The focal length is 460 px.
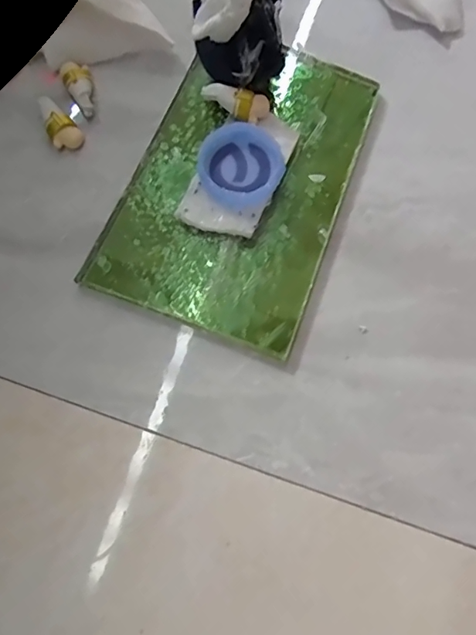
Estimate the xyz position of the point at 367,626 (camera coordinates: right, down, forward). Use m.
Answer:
(0.035, 0.083, 0.123)

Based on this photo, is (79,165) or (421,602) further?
(79,165)

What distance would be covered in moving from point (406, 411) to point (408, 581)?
0.151 ft

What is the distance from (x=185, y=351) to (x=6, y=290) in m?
0.06

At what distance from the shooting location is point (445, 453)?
0.437 feet

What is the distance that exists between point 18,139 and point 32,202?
0.02m

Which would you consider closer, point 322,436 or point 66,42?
point 322,436

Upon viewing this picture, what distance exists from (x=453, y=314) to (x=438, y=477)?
0.05 metres

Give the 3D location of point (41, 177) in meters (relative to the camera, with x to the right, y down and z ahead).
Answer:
(-0.066, -0.047, 0.154)

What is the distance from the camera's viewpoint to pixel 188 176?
0.15m

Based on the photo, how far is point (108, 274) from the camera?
141mm

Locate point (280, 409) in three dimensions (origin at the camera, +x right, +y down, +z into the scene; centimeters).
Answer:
(1.3, 2.7, 13.7)

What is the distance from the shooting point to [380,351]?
0.461 feet

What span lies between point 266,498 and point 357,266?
7.6cm

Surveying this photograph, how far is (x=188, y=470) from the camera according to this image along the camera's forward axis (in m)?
0.13

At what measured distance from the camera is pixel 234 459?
0.13m

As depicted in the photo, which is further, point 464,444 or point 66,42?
point 66,42

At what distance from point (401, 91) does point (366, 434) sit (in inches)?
4.68

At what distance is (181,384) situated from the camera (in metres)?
0.14

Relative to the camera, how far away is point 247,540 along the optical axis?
0.13 metres

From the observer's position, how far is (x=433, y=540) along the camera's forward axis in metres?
0.13
